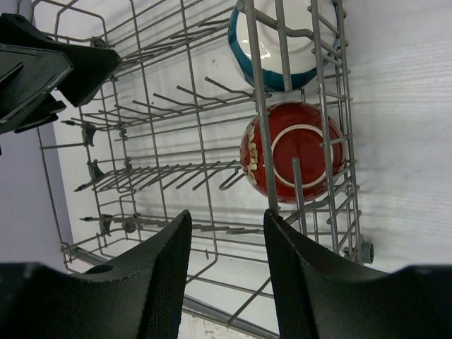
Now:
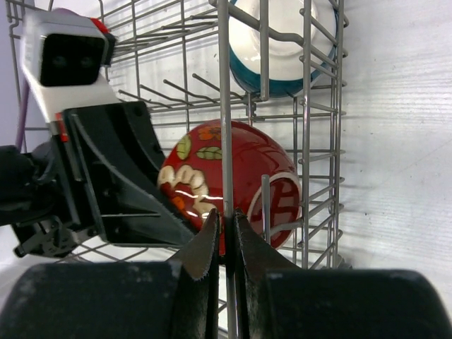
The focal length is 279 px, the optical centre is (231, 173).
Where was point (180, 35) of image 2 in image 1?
[184, 43]
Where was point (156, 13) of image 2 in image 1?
[158, 25]
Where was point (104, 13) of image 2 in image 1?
[107, 30]
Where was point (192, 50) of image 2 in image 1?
[194, 57]
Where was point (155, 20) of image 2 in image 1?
[156, 31]
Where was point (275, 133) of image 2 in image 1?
hidden
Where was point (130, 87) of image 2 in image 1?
[138, 98]
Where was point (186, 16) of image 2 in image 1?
[188, 24]
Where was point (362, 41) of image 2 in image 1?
[360, 30]
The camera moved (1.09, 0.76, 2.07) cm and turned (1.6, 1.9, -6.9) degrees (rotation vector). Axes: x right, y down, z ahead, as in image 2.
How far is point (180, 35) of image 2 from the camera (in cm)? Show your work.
Same point in image 1: (184, 43)
Lens distortion: small
Corrected for the turn = (184, 43) rotated by (-1.6, -1.9, 6.9) degrees = (191, 47)
Disparity in y = 47 - 35 = 12 px
Pixels from centre = 47 - 173 = -126 px
Depth = (focal length * move down - pixels from centre * move ahead) / disparity = (279 * 0.76 - (-126) * 2.07) / 12 = (212.04 - (-260.82)) / 12 = 472.86 / 12 = 39.4 cm
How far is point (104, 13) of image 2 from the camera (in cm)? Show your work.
Same point in image 1: (107, 30)
Lens distortion: small
Corrected for the turn = (107, 30) rotated by (-1.6, -1.9, 6.9) degrees = (115, 23)
Disparity in x = 115 - 104 = 11 px
Pixels from centre = 115 - 231 = -116 px
Depth = (focal length * move right - pixels from centre * move ahead) / disparity = (279 * 1.09 - (-116) * 2.07) / 11 = (304.11 - (-240.12)) / 11 = 544.23 / 11 = 49.5 cm
